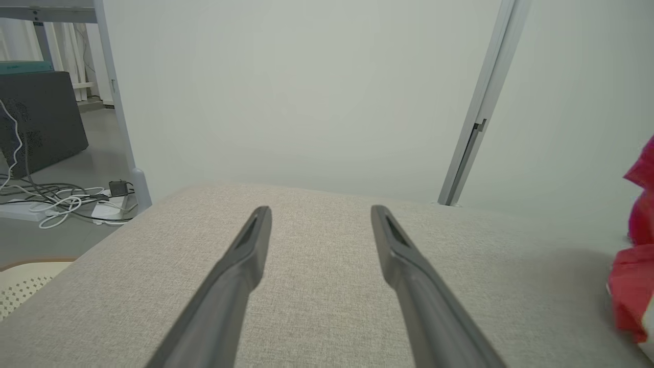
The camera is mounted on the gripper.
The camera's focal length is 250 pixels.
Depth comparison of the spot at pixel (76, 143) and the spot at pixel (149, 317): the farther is the spot at pixel (76, 143).
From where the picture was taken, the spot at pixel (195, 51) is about 24.6 inches away.
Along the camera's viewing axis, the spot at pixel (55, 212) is 36.1 inches out.
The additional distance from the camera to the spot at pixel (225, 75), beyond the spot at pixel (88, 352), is 18.1 inches.
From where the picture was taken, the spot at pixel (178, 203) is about 16.3 inches away.
